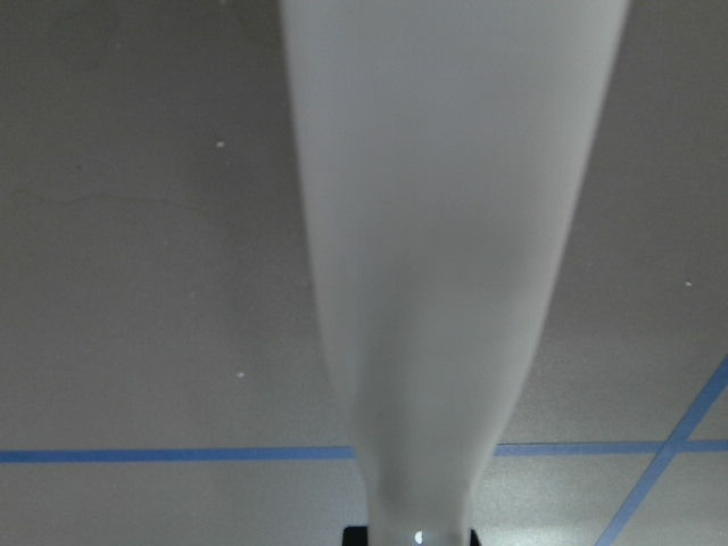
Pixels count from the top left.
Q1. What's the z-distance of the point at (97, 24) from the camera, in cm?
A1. 13.2 cm.

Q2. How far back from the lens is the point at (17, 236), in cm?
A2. 17.1 cm.

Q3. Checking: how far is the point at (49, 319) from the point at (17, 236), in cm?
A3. 3.8 cm.

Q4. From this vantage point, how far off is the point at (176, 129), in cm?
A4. 15.0 cm.

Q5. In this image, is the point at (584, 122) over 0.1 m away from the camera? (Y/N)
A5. Y.

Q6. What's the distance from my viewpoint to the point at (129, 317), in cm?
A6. 19.6 cm.

